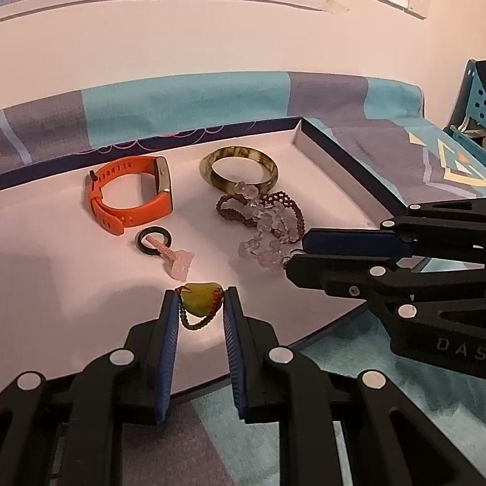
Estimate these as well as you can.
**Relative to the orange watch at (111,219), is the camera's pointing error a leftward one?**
No.

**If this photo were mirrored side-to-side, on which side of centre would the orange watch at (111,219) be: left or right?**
Right.

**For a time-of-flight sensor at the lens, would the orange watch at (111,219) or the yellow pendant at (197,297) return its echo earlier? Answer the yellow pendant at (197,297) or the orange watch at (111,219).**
The yellow pendant.

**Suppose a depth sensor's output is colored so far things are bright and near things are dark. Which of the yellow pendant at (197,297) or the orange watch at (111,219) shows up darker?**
The yellow pendant.

